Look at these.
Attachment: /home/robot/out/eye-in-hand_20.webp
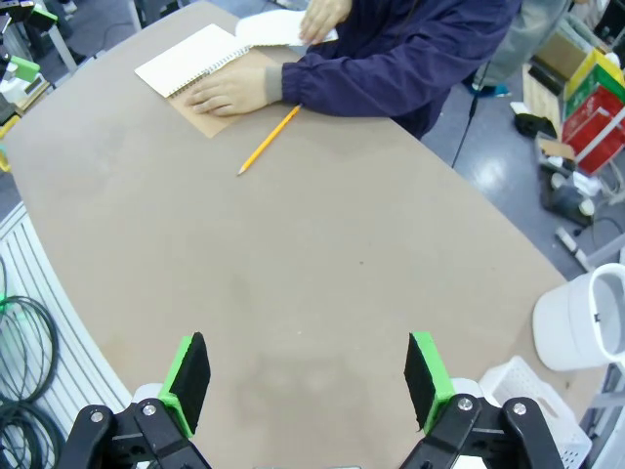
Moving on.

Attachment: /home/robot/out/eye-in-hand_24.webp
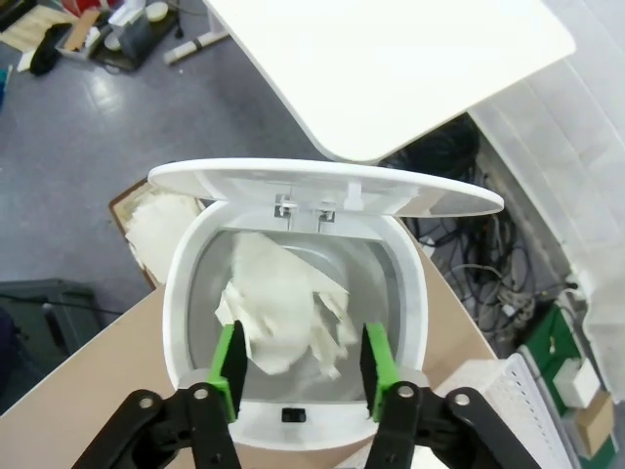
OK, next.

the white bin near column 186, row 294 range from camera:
17 cm.
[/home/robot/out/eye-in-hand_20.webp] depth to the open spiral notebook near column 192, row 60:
63 cm.
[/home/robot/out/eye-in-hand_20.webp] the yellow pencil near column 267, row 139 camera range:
56 cm.
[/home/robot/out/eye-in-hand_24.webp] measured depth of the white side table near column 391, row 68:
37 cm.
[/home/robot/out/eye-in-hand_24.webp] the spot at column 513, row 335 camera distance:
122 cm.
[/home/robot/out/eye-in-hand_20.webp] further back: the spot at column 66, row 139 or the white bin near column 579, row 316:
The spot at column 66, row 139.
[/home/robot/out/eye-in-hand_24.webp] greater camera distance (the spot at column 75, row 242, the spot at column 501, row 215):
The spot at column 501, row 215.
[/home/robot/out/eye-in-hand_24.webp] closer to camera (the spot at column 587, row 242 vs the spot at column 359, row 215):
The spot at column 359, row 215.
